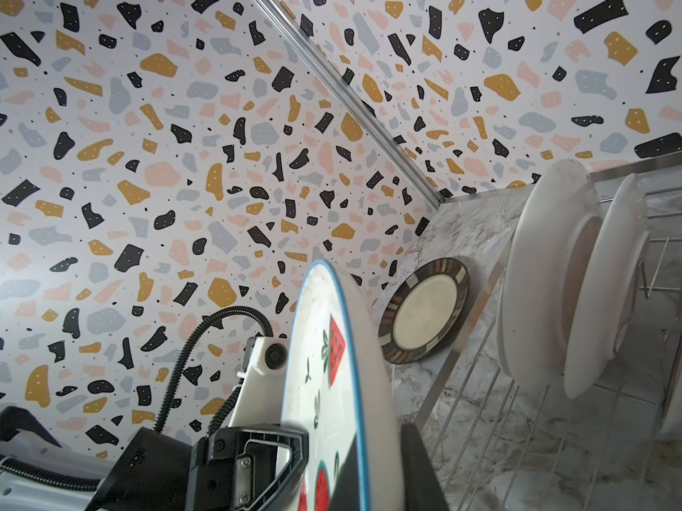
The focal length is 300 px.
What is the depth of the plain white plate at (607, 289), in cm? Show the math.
Physical size ≈ 15.5 cm
Edge pixels: (576, 396), (639, 188)
Size in the image = √((639 − 576)² + (396 − 188)²) = 217 px
Distance = focal length × physical size ÷ size in the image = 300 × 15.5 ÷ 217 = 21.4 cm
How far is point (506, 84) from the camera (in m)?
0.501
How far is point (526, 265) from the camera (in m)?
0.221
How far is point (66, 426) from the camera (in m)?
0.608
